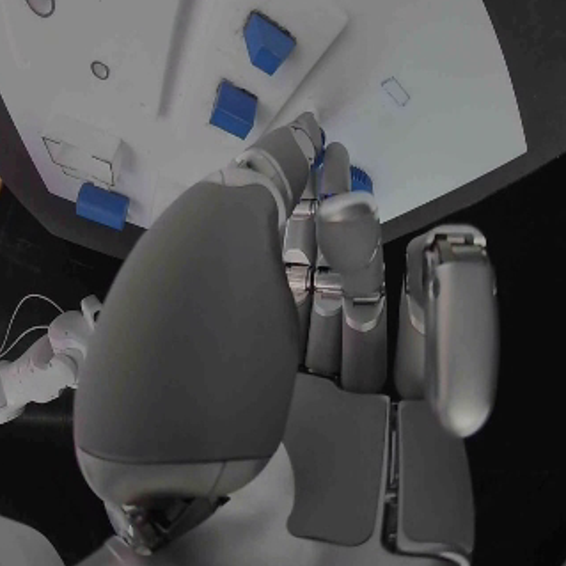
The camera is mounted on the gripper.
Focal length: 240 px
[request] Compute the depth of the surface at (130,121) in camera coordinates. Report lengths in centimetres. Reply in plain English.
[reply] Looking through the camera, the surface at (130,121) is about 13 centimetres away.
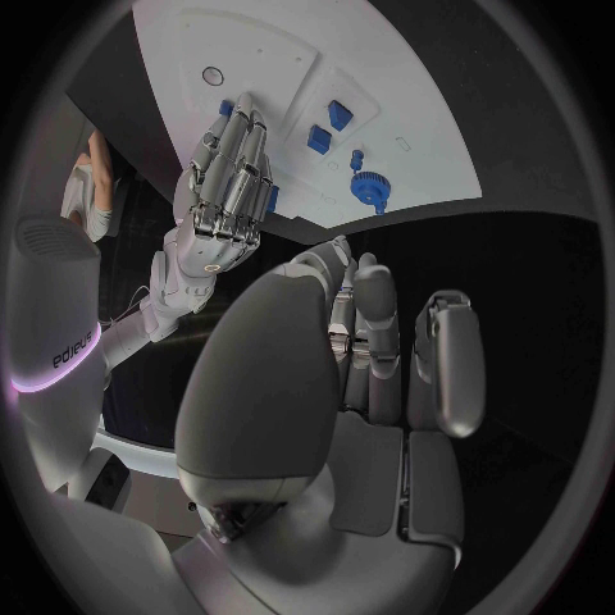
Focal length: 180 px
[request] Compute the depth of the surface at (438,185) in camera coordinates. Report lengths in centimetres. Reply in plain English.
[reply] Looking through the camera, the surface at (438,185) is about 17 centimetres away.
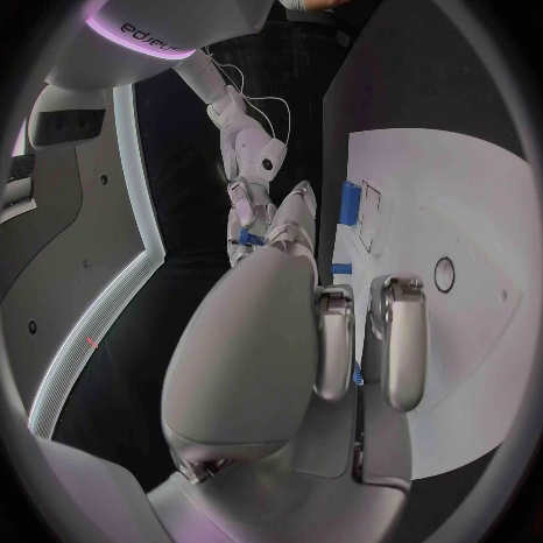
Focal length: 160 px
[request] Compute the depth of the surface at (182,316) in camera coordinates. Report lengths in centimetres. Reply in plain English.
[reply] Looking through the camera, the surface at (182,316) is about 105 centimetres away.
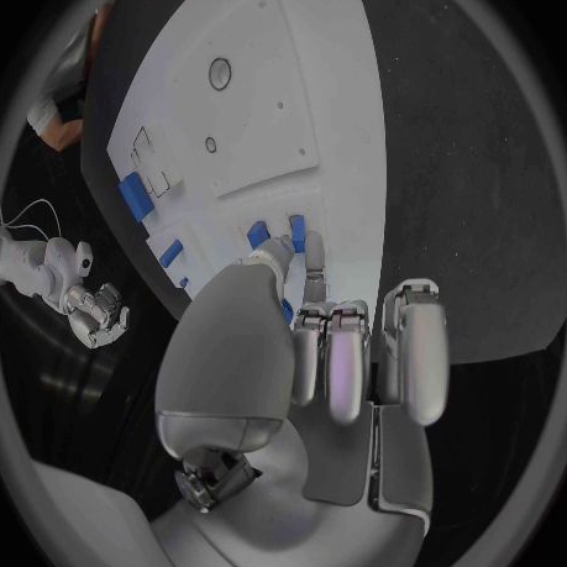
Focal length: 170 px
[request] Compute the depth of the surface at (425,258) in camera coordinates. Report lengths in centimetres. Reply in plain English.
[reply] Looking through the camera, the surface at (425,258) is about 13 centimetres away.
